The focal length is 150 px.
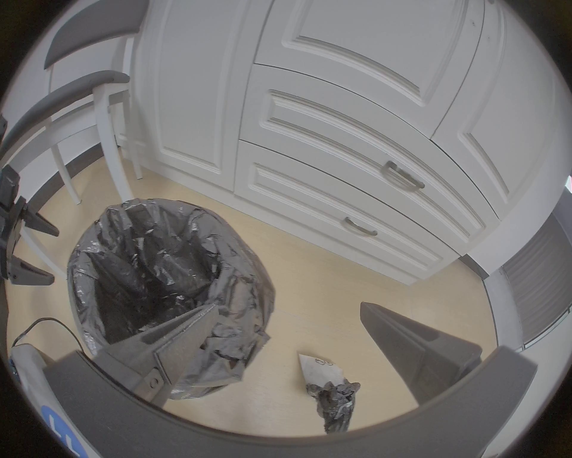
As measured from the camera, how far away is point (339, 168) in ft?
1.084

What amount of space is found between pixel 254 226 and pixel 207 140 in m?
0.311

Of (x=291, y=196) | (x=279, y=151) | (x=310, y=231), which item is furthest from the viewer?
(x=310, y=231)

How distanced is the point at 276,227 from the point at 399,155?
0.422 metres

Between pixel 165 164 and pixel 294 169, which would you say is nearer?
pixel 294 169

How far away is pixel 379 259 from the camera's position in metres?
0.492

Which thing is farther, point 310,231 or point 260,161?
point 310,231

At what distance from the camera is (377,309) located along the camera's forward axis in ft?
0.252

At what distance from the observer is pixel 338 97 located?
0.762 feet

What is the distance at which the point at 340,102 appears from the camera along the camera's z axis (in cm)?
23.7

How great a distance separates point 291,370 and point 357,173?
48.3 centimetres

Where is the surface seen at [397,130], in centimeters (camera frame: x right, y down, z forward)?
(22.2, -19.5, 23.2)

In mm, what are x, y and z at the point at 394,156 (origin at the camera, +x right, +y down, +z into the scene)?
(230, -154, 268)

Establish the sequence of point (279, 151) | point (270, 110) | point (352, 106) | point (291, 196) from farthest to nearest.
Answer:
point (291, 196), point (279, 151), point (270, 110), point (352, 106)

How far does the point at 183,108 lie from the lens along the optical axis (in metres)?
0.320

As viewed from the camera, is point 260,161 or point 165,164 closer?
point 260,161

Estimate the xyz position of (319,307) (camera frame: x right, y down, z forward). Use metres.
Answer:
(0.096, 0.223, 0.407)

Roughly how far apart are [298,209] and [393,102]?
0.349 meters

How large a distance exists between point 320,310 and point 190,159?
62.4cm

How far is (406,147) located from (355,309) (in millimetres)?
459

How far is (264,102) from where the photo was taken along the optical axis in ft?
0.904

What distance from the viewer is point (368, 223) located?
0.405m

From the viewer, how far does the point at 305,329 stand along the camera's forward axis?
0.357 metres
